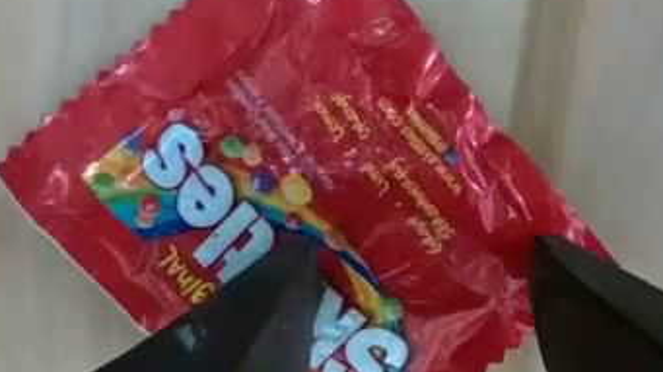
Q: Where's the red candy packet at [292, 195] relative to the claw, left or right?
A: Should be left.
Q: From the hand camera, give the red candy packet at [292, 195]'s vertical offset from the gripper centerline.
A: Roughly 1.7 cm up.
